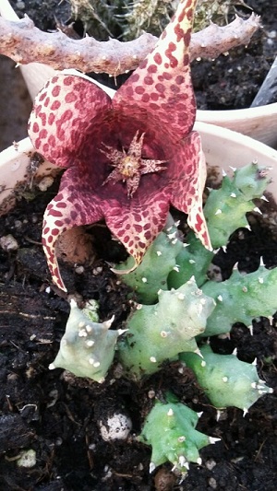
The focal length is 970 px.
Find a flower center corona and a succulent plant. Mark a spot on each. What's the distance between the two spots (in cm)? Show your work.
Flower center corona: pixel (130, 164), depth ≈ 21.9 cm
Succulent plant: pixel (221, 220), depth ≈ 22.4 cm
Offset in the image plane ≈ 2.4 cm
Depth offset = 22.4 − 21.9 = 0.5 cm
Straight-line distance = √(offset in the image plane² + depth offset²) = √(2.4² + 0.5²) = 2.5 cm
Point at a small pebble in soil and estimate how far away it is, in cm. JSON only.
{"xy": [115, 427], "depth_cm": 22.7}
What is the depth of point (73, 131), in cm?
21.1
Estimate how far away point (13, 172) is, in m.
0.237
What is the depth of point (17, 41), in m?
0.211
